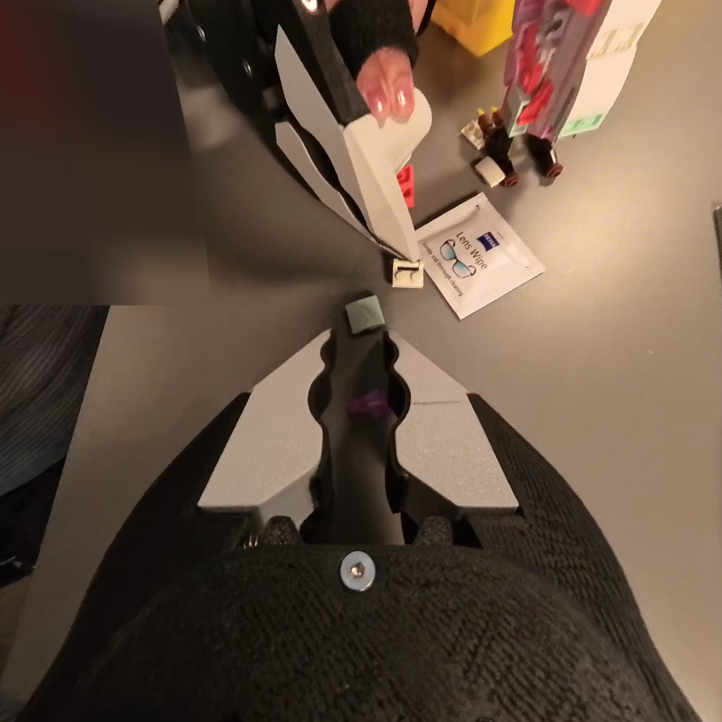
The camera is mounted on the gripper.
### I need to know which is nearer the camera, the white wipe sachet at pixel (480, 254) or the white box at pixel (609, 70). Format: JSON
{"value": "white box"}

